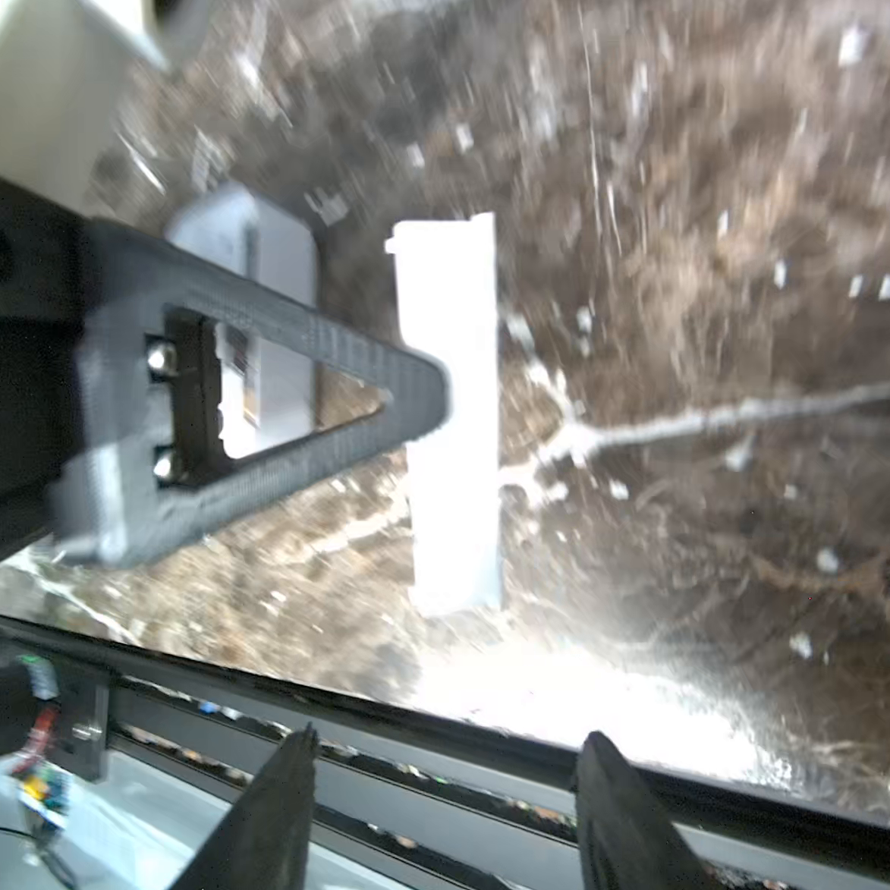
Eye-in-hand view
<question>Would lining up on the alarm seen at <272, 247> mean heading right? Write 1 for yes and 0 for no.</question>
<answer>0</answer>
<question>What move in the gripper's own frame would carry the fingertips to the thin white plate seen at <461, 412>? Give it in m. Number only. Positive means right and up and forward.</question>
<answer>0.004, 0.036, 0.064</answer>
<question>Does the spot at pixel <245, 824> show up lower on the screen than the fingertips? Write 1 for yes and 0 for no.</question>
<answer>1</answer>
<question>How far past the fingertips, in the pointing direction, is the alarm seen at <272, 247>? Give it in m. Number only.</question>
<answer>0.219</answer>
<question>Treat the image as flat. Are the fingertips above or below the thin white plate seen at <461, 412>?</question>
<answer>below</answer>
